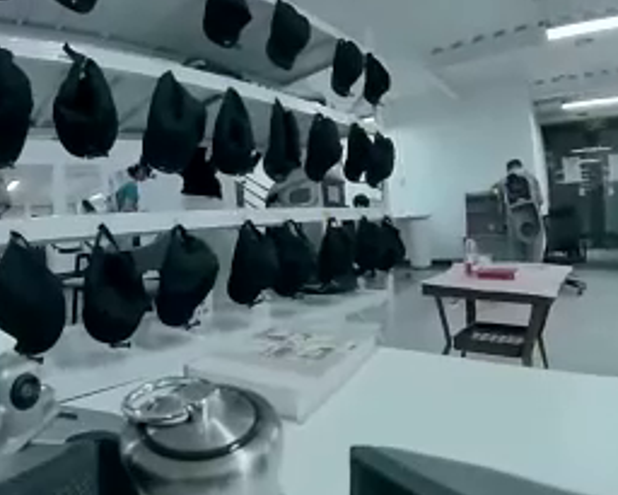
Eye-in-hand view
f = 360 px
[INFO] estimated depth of pixel (344, 85): 161cm
[INFO] which nearer pixel (30, 329) or pixel (469, 351): pixel (30, 329)
[INFO] measured depth of pixel (435, 160): 511cm
[INFO] dist pixel (435, 160) to pixel (286, 8): 431cm
[INFO] viewer distance to pixel (22, 310): 55cm
[INFO] pixel (286, 8) depth (from camera): 122cm
[INFO] sensor-to-pixel (387, 274) distance: 190cm
[INFO] pixel (387, 274) distance from pixel (469, 351): 60cm
